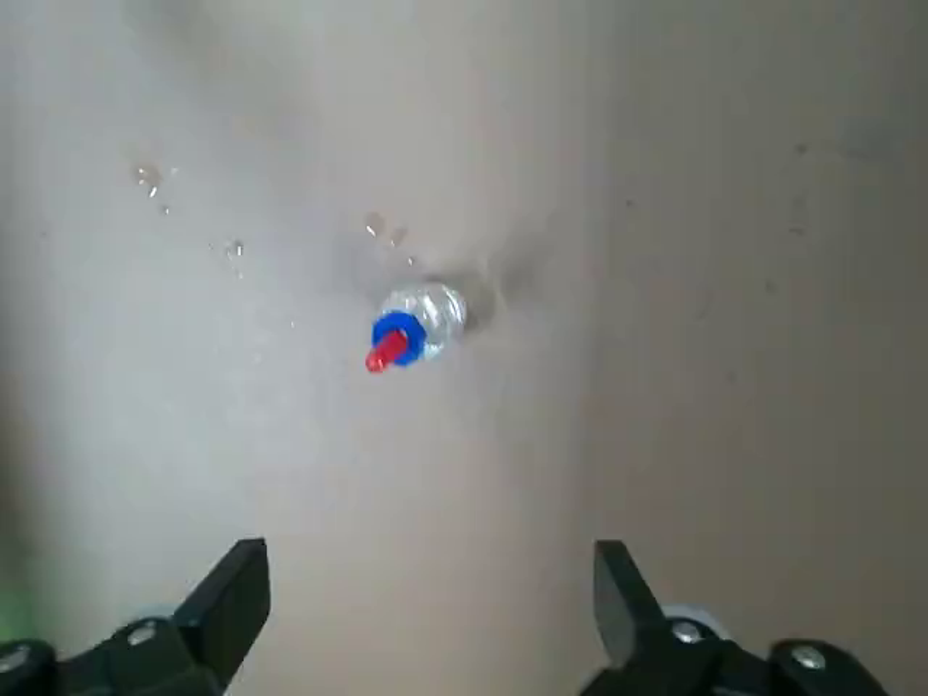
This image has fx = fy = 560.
1. From the fingertips, how far forward (along the gripper axis) is the dropper bottle at (412, 329) (metres)? No need to be exact. Tell me briefly.
About 0.21 meters, forward only.
2. How big is the sideways gap from the hand to the dropper bottle at (412, 329), and which way (metres)? No need to be exact. Tell me briefly.
From here, 0.03 meters left.
